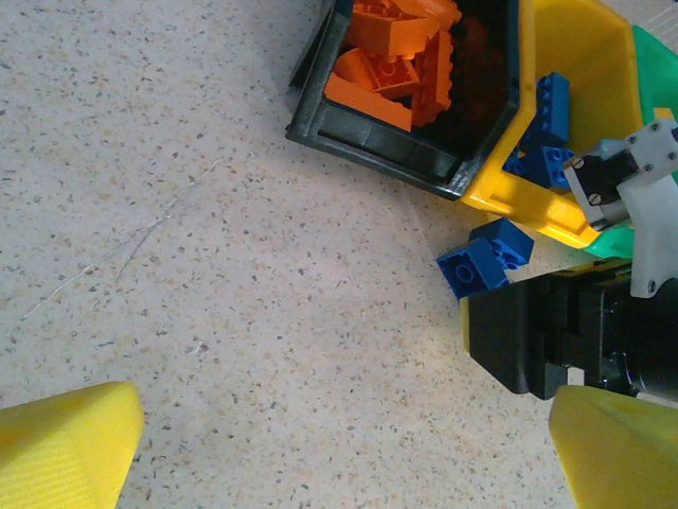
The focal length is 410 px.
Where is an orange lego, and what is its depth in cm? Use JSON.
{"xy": [431, 100], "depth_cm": 28.0}
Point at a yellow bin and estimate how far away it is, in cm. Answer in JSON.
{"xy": [580, 39], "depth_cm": 33.2}
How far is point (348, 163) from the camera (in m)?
0.274
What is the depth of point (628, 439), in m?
0.069
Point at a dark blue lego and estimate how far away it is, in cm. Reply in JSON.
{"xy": [512, 244], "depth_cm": 27.7}
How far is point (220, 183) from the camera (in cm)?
23.4
